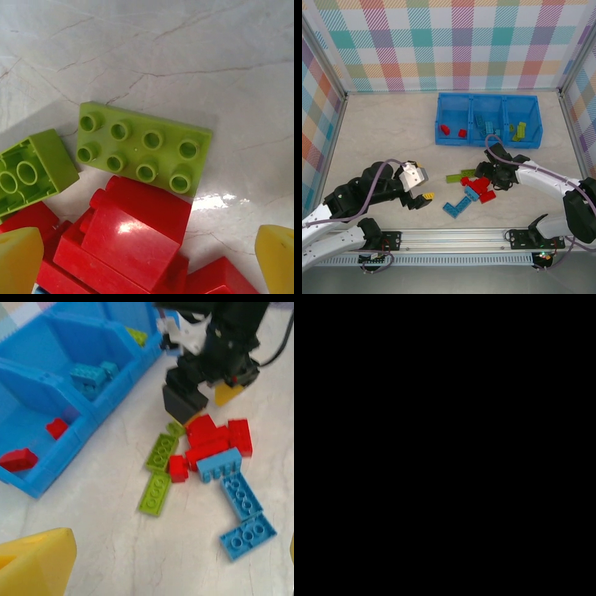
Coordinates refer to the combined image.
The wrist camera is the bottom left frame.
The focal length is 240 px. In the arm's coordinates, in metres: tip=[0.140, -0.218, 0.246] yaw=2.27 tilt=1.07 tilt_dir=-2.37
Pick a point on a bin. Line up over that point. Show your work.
Bin: pixel (25, 382)
Going straight down, the gripper lands at: (206, 591)
Gap right in the picture ≈ -0.276 m
Gap up in the picture ≈ 0.293 m
Picture right, in the arm's axes = (cos(yaw), sin(yaw)) = (cos(2.27), sin(2.27)) = (-0.644, 0.765)
Picture up, in the arm's axes = (-sin(yaw), cos(yaw)) = (-0.765, -0.644)
Move = gap right × picture right + gap up × picture up = -0.276 × (-0.644, 0.765) + 0.293 × (-0.765, -0.644) = (-0.046, -0.400) m
Goal = tip + move = (0.140, -0.218) + (-0.046, -0.400) = (0.094, -0.618) m
Length of the move = √((-0.046)² + (-0.400)²) = 0.403 m
Lined up before the move (within 0.02 m)? 0.403 ≥ 0.02, so no
